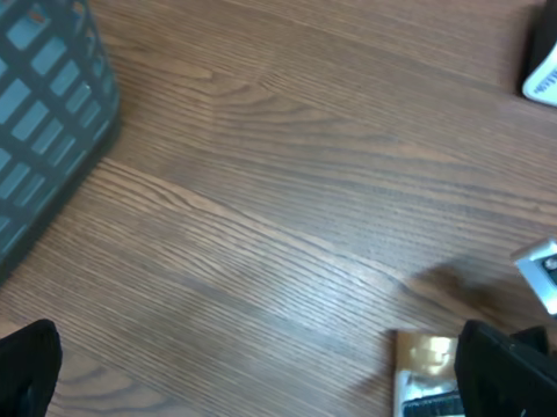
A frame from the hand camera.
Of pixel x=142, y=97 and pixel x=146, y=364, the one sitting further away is pixel x=142, y=97.
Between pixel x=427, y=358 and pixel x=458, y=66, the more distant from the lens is pixel x=458, y=66.
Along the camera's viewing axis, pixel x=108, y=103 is 290 mm out.
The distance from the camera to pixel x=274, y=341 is 305 mm.
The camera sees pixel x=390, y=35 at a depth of 398 mm.
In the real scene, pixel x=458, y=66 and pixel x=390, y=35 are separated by 75 mm, point to point.
